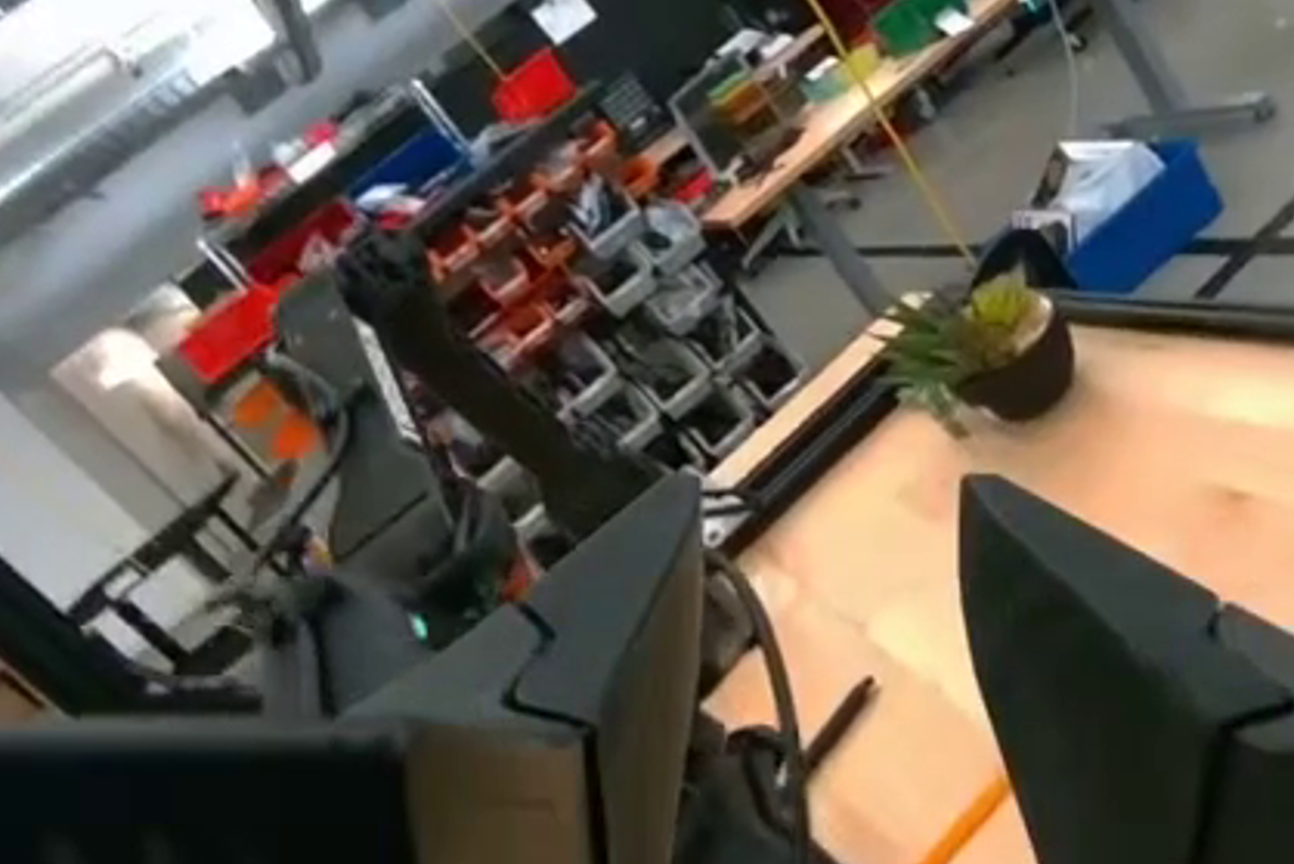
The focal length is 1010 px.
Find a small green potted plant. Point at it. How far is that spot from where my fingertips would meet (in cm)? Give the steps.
Where the fingertips would meet: at (825, 517), depth ≈ 10.9 cm
Small green potted plant: at (976, 351), depth ≈ 69.5 cm
Forward = object depth − fingertip depth = 69.5 − 10.9 = 58.6 cm
Right of the fingertips ≈ 16.2 cm
Down from the fingertips ≈ -1.5 cm
Distance = √(forward² + right² + down²) = √(58.6² + 16.2² + (-1.5)²) = 60.8 cm
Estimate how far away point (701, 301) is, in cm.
244.1
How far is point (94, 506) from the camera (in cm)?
454.7
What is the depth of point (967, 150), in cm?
409.1
